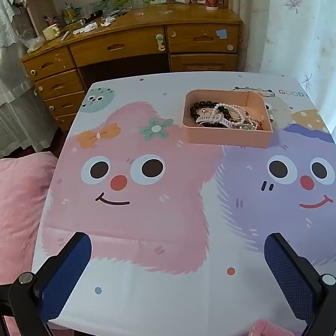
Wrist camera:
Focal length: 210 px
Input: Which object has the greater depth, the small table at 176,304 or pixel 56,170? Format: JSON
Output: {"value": "pixel 56,170"}
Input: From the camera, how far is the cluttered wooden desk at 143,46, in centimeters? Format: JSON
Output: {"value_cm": 86.0}
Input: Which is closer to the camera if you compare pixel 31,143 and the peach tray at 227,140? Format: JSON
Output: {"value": "peach tray at 227,140"}
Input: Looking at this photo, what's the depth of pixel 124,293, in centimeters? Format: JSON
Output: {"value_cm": 27.5}
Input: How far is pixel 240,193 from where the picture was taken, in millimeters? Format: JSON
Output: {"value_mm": 346}
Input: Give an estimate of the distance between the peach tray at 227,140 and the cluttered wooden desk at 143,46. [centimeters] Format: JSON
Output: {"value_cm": 73.9}
